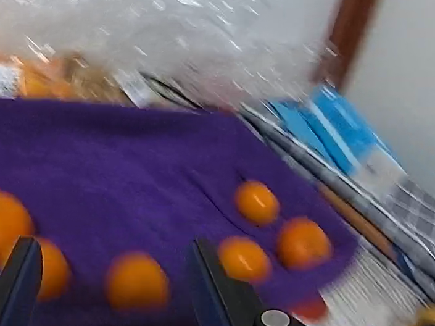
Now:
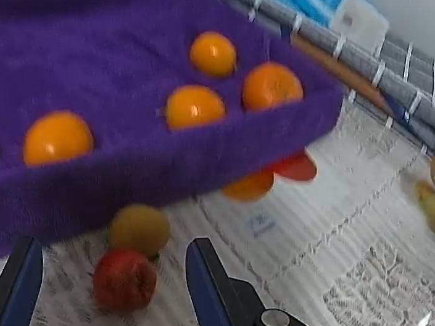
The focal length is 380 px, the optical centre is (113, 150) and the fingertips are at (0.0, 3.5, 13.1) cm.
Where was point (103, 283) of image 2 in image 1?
out of view
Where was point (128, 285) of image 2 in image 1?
out of view
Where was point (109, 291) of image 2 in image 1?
out of view
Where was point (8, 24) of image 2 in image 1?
[77, 139]
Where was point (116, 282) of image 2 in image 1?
out of view
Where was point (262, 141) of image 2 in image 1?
[293, 292]
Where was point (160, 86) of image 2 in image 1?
[210, 230]
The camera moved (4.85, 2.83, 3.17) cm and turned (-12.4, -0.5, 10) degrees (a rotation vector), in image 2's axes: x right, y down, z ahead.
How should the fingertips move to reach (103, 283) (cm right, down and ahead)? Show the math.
In image 1: out of view, so can't triangulate
Depth by eye ≈ 13.1 cm
Right of the camera ≈ -0.4 cm
Down from the camera ≈ 4.8 cm
Offset = (right, down, depth) - fingertips = (-0.4, 4.8, 13.1) - (0.0, 3.5, 13.1) = (-0.4, 1.3, 0.0) cm
Would the fingertips close on that exact spot? maybe
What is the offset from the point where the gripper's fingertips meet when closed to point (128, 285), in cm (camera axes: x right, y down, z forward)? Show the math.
In image 1: out of view, so can't triangulate
Depth by eye ≈ 13.1 cm
Right of the camera ≈ 0.5 cm
Down from the camera ≈ 4.9 cm
Offset = (right, down, depth) - fingertips = (0.5, 4.9, 13.1) - (0.0, 3.5, 13.1) = (0.5, 1.4, 0.0) cm
Would the fingertips close on that exact spot? maybe
